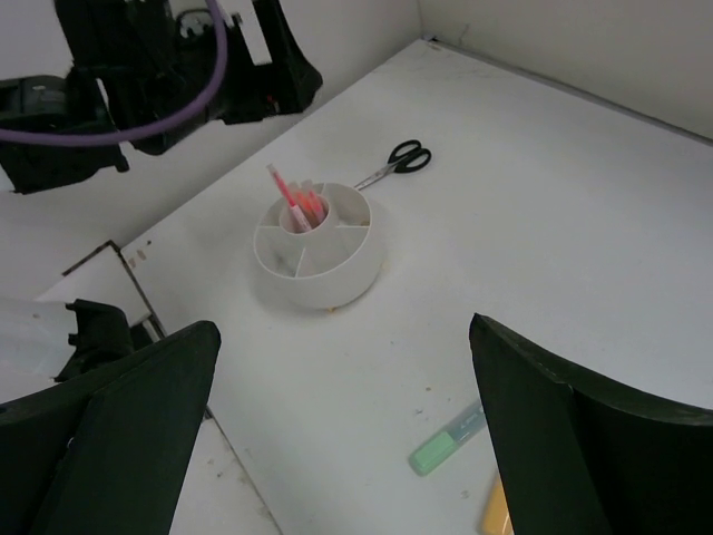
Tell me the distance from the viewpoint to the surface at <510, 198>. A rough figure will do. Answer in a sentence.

Along the camera's viewing axis, the surface at <510, 198> is 60 centimetres out.

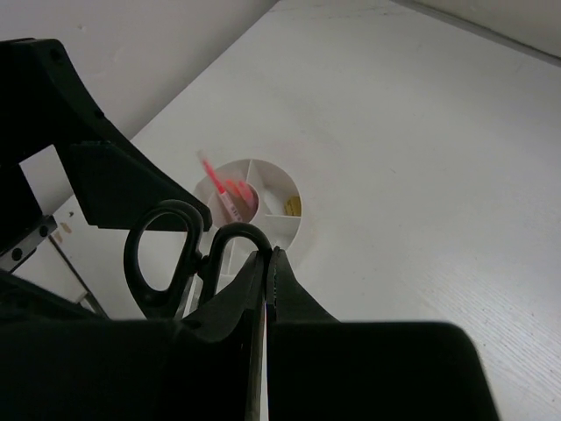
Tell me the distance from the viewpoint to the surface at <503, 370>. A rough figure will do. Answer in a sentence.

Along the camera's viewing axis, the surface at <503, 370> is 37 centimetres out.

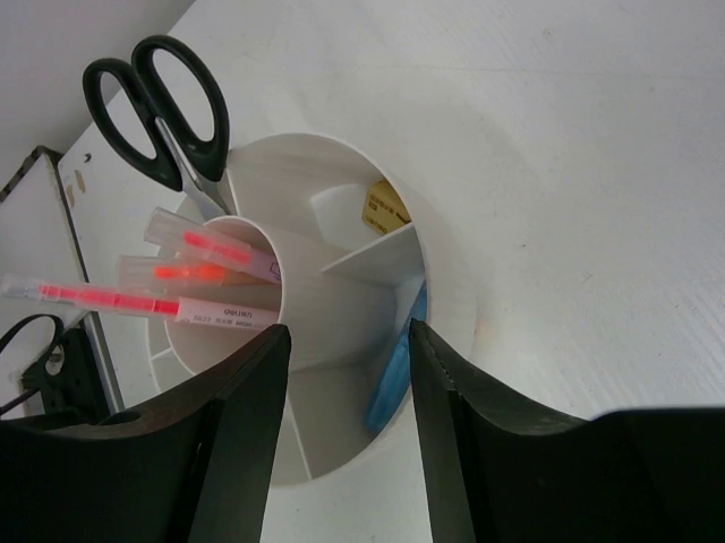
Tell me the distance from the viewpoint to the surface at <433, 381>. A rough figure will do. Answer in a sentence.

Along the camera's viewing axis, the surface at <433, 381> is 10 centimetres out.

